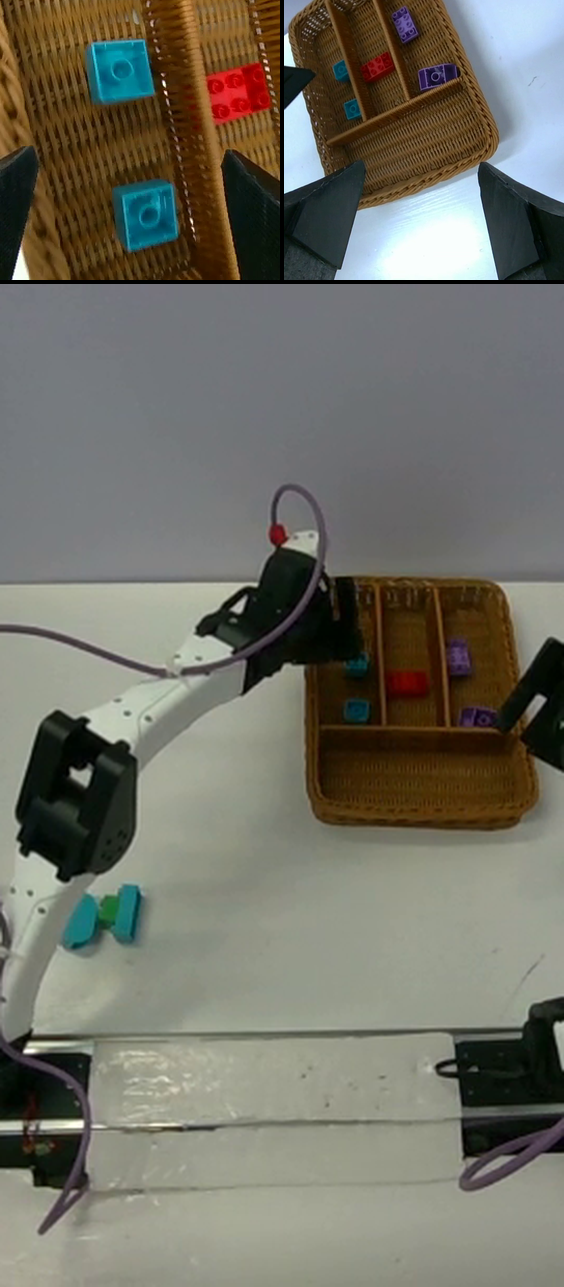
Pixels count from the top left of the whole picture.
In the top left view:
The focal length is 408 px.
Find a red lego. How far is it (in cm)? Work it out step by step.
Position in the image: (237, 93)
Opposite edges: (232, 70), (244, 116)
Apparent size = sqrt((244 - 232)^2 + (116 - 70)^2) = 48 px
True size: about 3.1 cm
Depth = focal length * true size / apparent size = 408 * 3.1 / 48 = 26.3 cm
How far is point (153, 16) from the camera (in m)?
0.237
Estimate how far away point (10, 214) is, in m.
0.124
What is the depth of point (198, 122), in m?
0.216
